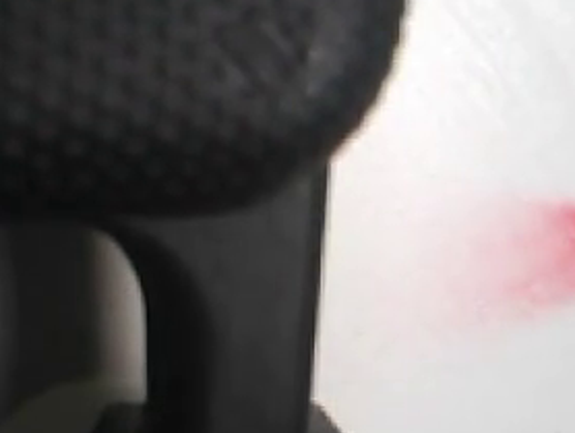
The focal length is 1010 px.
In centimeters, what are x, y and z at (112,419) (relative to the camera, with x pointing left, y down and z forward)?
(1.9, 2.2, 10.9)

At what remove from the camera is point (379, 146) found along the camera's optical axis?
4.99 inches

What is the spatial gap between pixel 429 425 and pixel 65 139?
3.19 inches

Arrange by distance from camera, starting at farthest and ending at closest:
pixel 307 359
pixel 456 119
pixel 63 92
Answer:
pixel 456 119, pixel 307 359, pixel 63 92

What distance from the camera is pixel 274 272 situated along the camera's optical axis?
8.8 cm

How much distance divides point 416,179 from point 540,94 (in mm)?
19

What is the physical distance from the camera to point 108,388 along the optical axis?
0.121 meters

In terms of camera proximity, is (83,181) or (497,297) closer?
(83,181)

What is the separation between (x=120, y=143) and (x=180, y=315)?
0.021m

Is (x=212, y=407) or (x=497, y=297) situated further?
(x=497, y=297)

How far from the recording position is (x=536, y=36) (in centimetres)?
13.1

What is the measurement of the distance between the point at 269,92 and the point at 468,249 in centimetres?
6.6

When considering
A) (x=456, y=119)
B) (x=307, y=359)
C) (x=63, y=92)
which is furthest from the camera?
(x=456, y=119)

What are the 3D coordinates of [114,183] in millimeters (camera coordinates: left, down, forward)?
(12, -2, 73)

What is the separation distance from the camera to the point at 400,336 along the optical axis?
0.132m

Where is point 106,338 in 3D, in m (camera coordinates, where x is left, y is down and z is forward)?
(0.022, 0.015, 0.120)

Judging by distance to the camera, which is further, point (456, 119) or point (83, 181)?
point (456, 119)

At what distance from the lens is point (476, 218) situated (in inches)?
5.22

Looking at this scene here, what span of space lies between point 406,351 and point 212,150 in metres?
0.067

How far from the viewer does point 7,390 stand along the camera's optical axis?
4.61 inches

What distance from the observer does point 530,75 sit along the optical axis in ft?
0.432

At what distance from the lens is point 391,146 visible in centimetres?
12.7

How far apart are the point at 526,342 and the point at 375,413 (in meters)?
0.023
